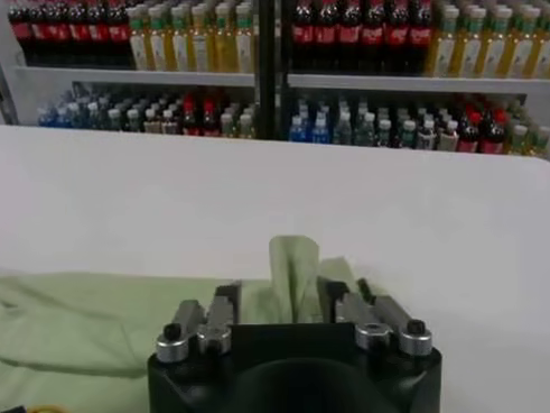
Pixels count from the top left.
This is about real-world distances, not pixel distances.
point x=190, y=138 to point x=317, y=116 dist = 82.3 cm
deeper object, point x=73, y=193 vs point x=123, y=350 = point x=73, y=193
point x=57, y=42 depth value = 127.5 cm
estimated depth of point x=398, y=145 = 127.9 cm
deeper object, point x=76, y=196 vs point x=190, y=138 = point x=190, y=138
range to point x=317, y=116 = 132.4 cm
